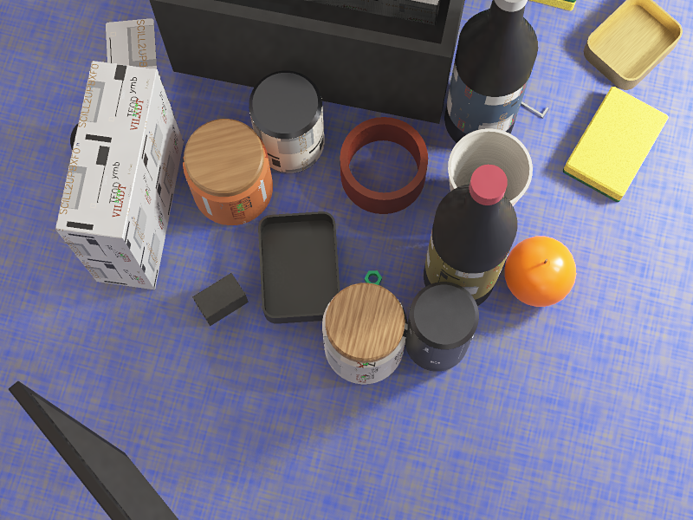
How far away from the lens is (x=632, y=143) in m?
1.328

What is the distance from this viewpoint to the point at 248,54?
1.291 metres

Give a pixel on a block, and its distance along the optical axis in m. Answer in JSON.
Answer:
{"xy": [220, 299], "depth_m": 1.274}

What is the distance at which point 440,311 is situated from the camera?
1180mm

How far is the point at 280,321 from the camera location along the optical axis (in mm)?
1291

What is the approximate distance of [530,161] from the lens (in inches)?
48.36

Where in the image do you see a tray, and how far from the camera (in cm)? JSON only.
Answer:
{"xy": [298, 266], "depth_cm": 131.6}

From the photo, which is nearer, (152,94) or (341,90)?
(152,94)

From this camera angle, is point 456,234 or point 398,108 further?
point 398,108

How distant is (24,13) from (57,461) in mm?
505

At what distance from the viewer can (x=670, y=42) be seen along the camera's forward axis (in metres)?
1.382

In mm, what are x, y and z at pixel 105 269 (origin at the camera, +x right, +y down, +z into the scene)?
(-243, 9, 1254)

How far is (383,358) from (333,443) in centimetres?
13.5

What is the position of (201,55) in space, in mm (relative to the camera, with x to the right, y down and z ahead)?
(-154, -217, 1319)

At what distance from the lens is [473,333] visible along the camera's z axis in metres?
1.177

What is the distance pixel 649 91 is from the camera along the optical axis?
4.495 feet

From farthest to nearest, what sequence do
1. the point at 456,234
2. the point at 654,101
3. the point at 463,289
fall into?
the point at 654,101 > the point at 463,289 > the point at 456,234

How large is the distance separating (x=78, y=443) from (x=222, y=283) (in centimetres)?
47.6

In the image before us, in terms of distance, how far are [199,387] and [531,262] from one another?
0.363 metres
